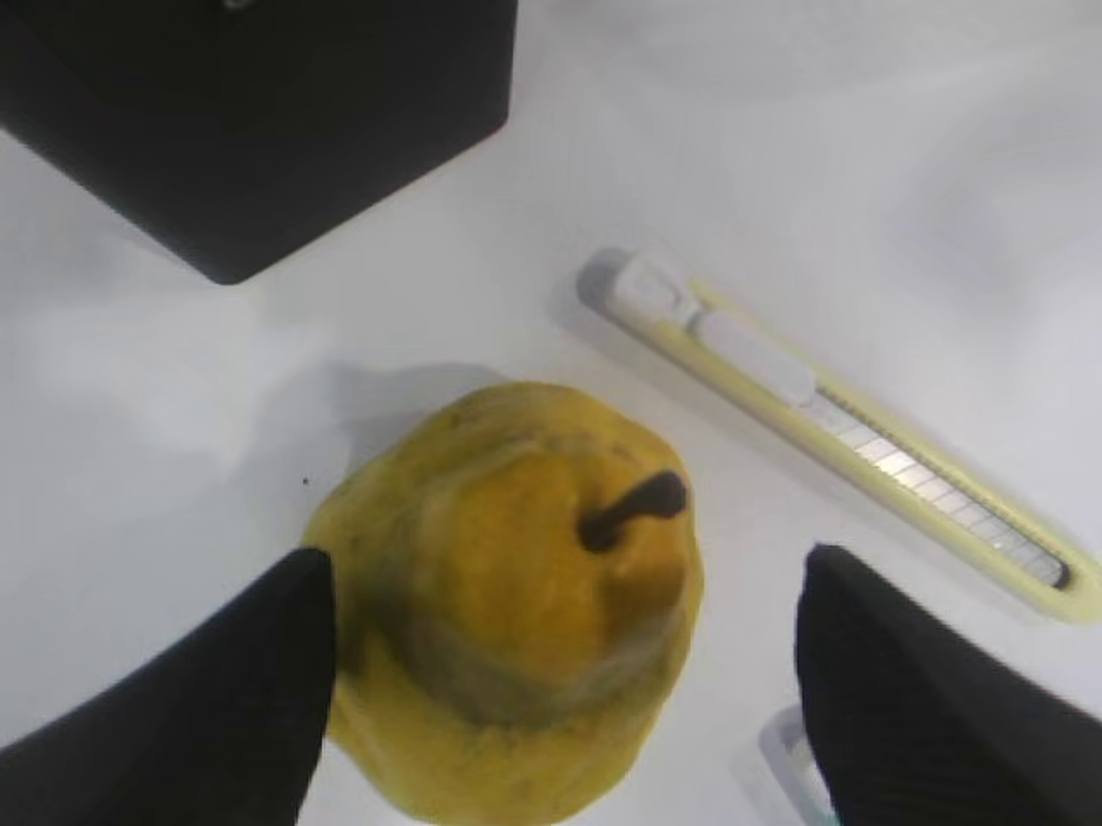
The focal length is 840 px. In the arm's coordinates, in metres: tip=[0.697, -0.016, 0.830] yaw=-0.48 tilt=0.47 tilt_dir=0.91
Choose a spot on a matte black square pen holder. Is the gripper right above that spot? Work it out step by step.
Matte black square pen holder: pixel (259, 104)
Spot straight below the gripper: (567, 609)
Gap right in the image ≈ -0.045 m
Gap up in the image ≈ 0.072 m
Image right, in the arm's axes = (cos(yaw), sin(yaw)) = (cos(-0.48), sin(-0.48)) = (0.887, -0.462)
Image up, in the arm's axes = (-sin(yaw), cos(yaw)) = (0.462, 0.887)
Move = gap right · image right + gap up · image up = -0.045 · (0.887, -0.462) + 0.072 · (0.462, 0.887) = (-0.007, 0.085) m
Target = tip + move = (0.697, -0.016) + (-0.007, 0.085) = (0.690, 0.069) m
Distance to move = √((-0.007)² + 0.085²) = 0.085 m
Lined up (within 0.02 m)? 0.085 ≥ 0.02, so no
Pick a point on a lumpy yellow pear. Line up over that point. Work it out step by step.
Lumpy yellow pear: pixel (517, 585)
Spot straight below the gripper: (567, 609)
Gap right in the image ≈ -0.008 m
Gap up in the image ≈ 0.007 m
Image right, in the arm's axes = (cos(yaw), sin(yaw)) = (cos(-0.48), sin(-0.48)) = (0.887, -0.462)
Image up, in the arm's axes = (-sin(yaw), cos(yaw)) = (0.462, 0.887)
Move = gap right · image right + gap up · image up = -0.008 · (0.887, -0.462) + 0.007 · (0.462, 0.887) = (-0.004, 0.010) m
Target = tip + move = (0.697, -0.016) + (-0.004, 0.010) = (0.693, -0.006) m
Distance to move = √((-0.004)² + 0.010²) = 0.011 m
Lined up already (within 0.02 m)? 0.011 < 0.02, so yes
